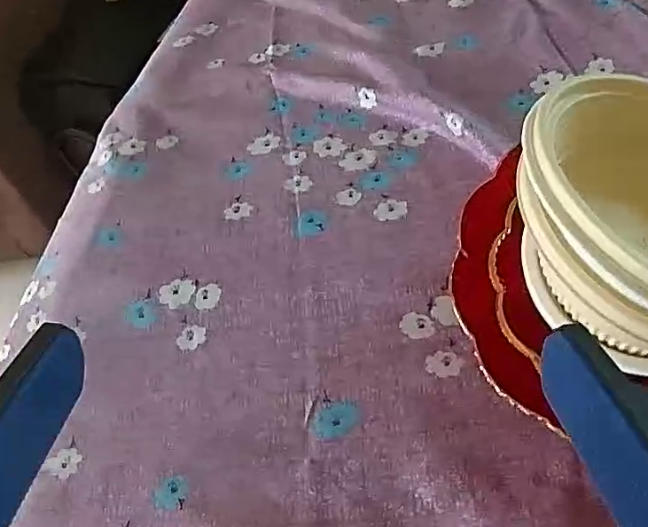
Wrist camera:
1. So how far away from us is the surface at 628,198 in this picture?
Somewhere near 235 mm.
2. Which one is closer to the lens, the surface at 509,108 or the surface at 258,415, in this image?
Going with the surface at 258,415.
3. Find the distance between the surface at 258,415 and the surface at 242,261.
That's roughly 114 mm.
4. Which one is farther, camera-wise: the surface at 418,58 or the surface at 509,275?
The surface at 418,58 is more distant.
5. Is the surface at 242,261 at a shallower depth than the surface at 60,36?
Yes
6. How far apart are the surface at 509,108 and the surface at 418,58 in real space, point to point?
Roughly 103 mm.
